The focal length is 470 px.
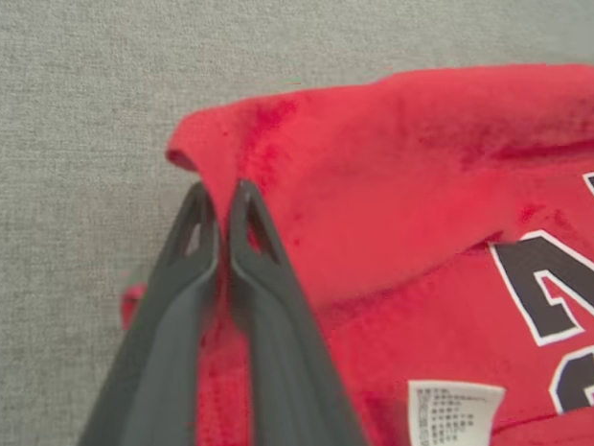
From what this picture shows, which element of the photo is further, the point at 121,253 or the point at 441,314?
the point at 441,314

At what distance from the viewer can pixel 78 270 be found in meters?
0.14

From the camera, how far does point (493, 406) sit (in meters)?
0.17

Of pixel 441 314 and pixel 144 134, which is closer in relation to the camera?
pixel 144 134

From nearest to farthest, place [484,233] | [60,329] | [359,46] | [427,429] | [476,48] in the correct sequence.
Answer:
1. [60,329]
2. [427,429]
3. [484,233]
4. [359,46]
5. [476,48]

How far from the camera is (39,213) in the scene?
0.14 metres

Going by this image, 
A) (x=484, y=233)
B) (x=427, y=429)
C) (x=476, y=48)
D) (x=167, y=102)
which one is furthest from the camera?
(x=476, y=48)

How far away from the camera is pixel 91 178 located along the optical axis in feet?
0.51

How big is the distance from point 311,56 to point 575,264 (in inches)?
5.93

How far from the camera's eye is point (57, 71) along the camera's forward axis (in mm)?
166

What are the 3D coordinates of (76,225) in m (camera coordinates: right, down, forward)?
(-0.073, 0.001, 0.147)

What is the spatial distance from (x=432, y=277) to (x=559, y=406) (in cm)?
6.4

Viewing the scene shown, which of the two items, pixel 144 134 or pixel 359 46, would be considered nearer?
pixel 144 134

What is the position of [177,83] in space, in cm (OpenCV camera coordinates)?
(-4.9, -5.9, 18.7)

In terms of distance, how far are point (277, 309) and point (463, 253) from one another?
5.89 inches

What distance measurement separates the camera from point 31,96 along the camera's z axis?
158mm

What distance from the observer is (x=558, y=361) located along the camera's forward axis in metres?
0.20

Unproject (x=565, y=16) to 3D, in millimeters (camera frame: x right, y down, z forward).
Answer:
(192, -148, 352)

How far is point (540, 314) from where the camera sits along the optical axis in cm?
21.2

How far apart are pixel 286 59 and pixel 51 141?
11.6cm

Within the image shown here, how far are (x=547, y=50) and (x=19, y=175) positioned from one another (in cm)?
31.6

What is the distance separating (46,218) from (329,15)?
180 millimetres

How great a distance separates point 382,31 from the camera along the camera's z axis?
256 millimetres
